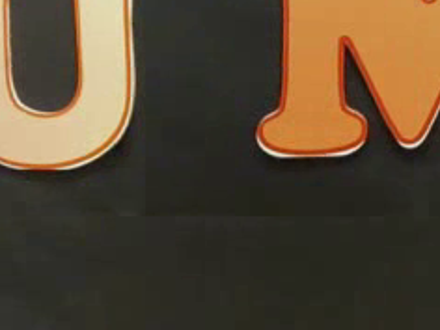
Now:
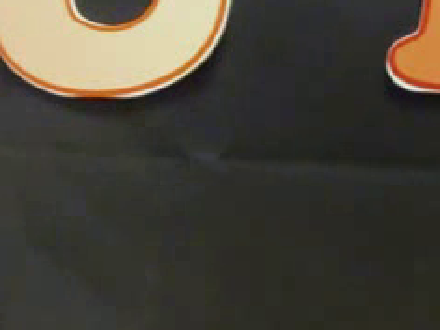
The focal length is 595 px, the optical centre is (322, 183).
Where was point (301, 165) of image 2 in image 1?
[199, 216]
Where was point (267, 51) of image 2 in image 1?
[167, 127]
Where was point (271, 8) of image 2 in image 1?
[167, 93]
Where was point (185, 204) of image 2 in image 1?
[115, 249]
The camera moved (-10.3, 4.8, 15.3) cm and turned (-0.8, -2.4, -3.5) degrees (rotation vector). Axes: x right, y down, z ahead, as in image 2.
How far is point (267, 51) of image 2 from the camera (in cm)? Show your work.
Same point in image 1: (167, 127)
Lens distortion: too large to triangulate
Depth: about 55.1 cm
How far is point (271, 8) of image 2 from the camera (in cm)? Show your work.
Same point in image 1: (167, 93)
Lens distortion: too large to triangulate
Depth: about 54.2 cm
